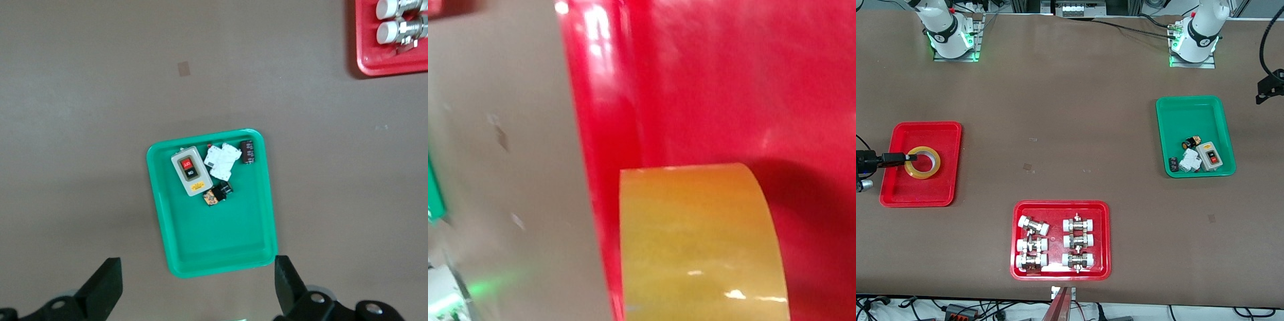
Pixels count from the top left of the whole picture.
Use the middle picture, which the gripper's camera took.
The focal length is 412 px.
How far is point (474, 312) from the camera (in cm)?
111.9
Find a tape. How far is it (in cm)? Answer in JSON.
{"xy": [702, 302], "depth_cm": 12.0}
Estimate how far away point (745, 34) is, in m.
0.172
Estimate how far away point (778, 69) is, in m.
0.165
